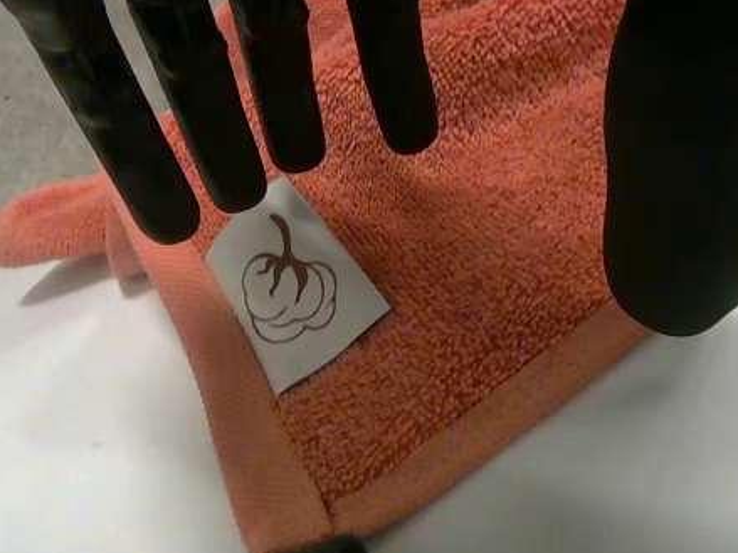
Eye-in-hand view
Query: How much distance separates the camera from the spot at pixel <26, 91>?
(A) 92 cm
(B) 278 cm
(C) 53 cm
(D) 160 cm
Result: C
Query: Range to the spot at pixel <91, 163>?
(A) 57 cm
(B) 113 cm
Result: A
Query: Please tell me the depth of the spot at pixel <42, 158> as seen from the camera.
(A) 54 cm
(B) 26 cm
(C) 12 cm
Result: A
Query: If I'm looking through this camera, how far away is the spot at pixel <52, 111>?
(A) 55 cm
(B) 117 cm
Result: A
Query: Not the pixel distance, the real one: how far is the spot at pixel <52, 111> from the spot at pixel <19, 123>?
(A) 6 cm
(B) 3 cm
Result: B
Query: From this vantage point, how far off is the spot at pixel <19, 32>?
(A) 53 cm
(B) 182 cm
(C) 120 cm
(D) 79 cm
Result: A
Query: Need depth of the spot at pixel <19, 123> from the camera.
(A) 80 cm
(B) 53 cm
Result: B
